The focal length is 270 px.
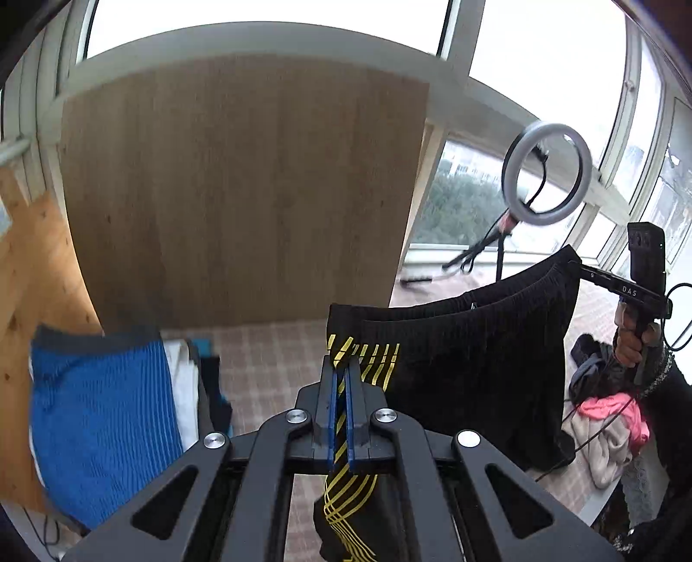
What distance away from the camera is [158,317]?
0.376 meters

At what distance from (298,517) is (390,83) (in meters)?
0.584

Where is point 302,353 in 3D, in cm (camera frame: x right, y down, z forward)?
(-6.2, 9.8, 41.5)

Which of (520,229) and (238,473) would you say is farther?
(520,229)

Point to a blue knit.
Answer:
(104, 428)

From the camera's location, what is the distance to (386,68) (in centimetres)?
27.2

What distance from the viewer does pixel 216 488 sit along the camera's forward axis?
50 mm

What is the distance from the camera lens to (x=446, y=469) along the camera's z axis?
0.202ft

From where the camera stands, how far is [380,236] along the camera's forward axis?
420 millimetres

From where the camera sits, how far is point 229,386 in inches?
13.78

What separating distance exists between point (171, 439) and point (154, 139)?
34.8cm

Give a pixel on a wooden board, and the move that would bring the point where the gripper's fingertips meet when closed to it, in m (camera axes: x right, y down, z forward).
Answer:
(242, 195), offset (-0.131, -0.165, 0.191)

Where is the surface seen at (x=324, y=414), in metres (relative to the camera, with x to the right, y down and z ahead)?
(-0.006, 0.040, 0.081)

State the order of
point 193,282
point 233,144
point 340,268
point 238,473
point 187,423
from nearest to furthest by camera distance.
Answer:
point 238,473 < point 187,423 < point 233,144 < point 193,282 < point 340,268

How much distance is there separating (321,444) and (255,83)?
0.364 meters

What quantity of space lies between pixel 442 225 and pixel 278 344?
1.578ft

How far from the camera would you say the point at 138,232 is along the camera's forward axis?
0.969ft

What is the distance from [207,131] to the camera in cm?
25.9

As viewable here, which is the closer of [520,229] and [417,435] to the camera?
[417,435]
